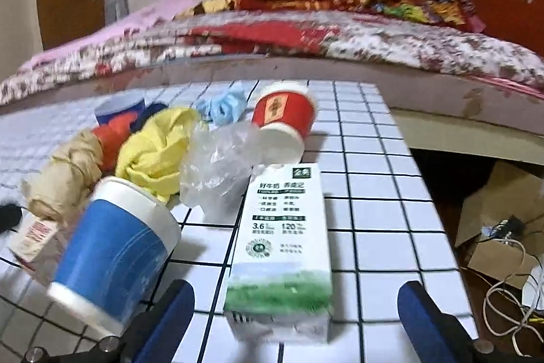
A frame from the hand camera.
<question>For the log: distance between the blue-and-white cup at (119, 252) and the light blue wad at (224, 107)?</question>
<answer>Approx. 26.3 cm</answer>
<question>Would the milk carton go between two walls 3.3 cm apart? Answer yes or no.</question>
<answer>No</answer>
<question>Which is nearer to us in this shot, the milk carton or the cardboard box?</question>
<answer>The milk carton</answer>
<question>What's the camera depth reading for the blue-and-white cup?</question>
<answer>Approx. 14.3 cm</answer>
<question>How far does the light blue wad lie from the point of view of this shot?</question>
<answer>Approx. 35.8 cm</answer>
